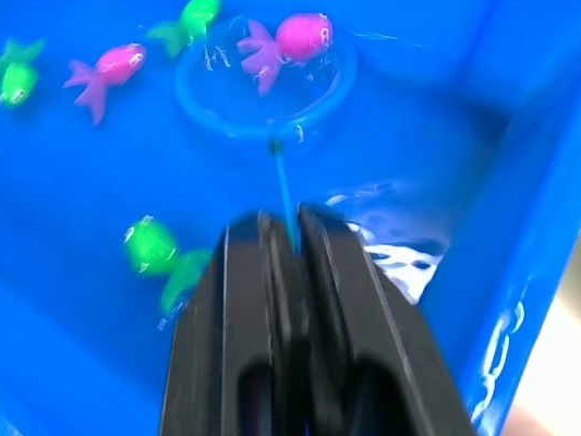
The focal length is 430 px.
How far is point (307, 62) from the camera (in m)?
0.175
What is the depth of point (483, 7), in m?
0.138
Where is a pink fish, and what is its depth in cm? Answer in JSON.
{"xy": [292, 38], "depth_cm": 16.9}
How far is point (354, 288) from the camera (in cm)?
6.3
